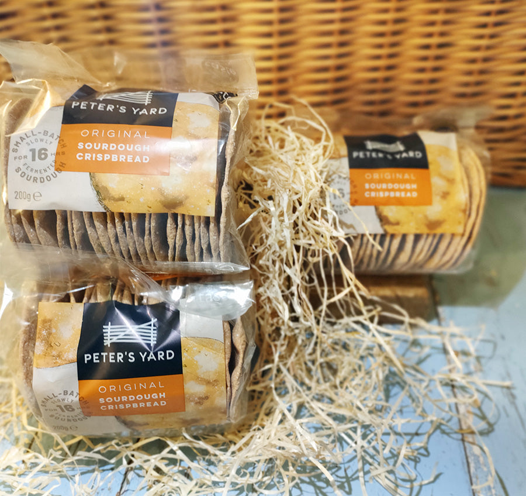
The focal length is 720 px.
Query: Check which of the product label located at [120, 154] and the pack of crispbread located at [409, 190] is farther from the camera.
Result: The pack of crispbread
Query: How long is the navy blue label panel located at [120, 107] in actual size? In inches, please.
Result: Approx. 2.5 inches
Query: Quick one: depth of the orange label band located at [114, 149]? In inches, please.
Result: Approx. 15.9 inches
Query: How far from the navy blue label panel located at [120, 107] is the product label located at [120, 154]? In inches, please.
Result: Approx. 1.3 inches
Query: How far does the pack of crispbread located at [409, 190] sit from the orange label band located at [114, 149]? In inches, please.
Result: Approx. 7.9 inches
Query: Checking: how far is the navy blue label panel located at [120, 107] from my camera right now? In inches, please.
Result: Approx. 16.5 inches
